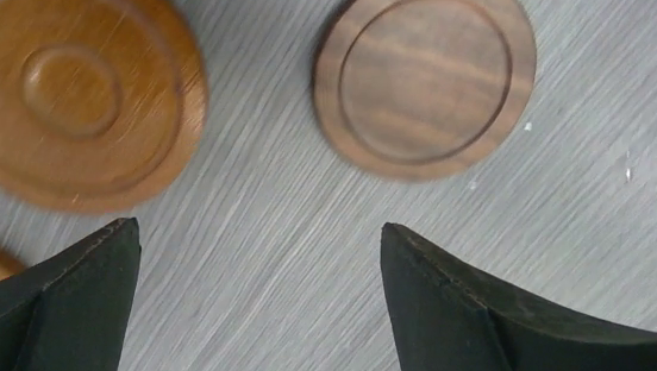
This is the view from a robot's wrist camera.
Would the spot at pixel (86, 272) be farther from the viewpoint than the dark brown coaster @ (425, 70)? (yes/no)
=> No.
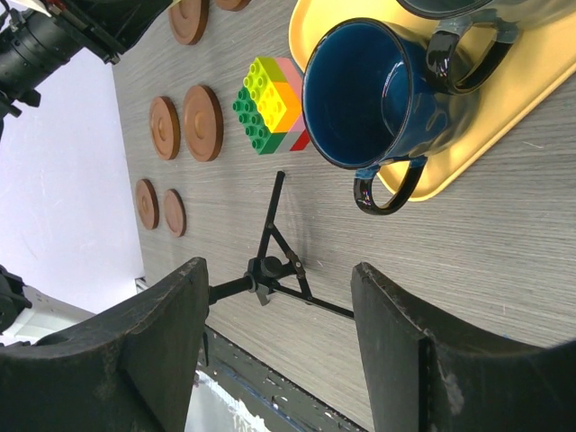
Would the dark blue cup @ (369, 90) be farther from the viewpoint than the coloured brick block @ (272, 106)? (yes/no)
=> No.
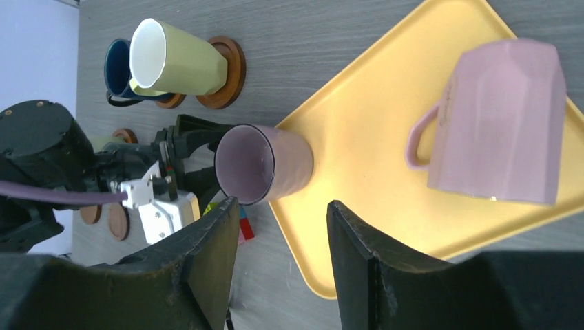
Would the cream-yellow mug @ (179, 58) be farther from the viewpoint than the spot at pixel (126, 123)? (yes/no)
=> No.
